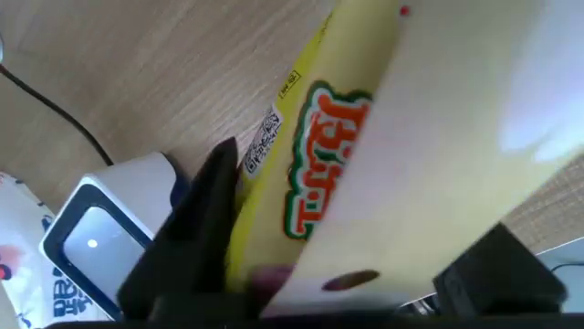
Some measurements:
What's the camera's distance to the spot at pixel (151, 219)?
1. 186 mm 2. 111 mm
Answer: 1
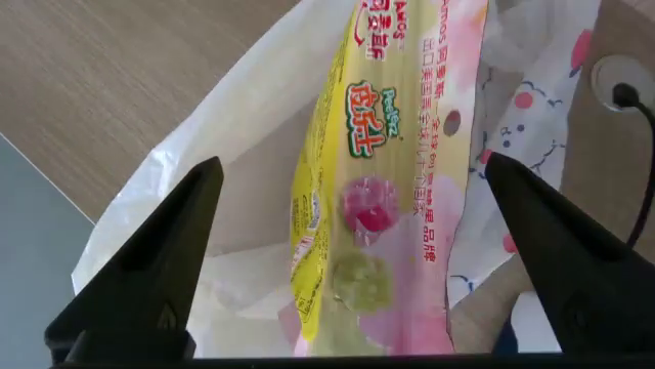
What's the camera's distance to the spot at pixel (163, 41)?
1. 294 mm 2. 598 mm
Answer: 1
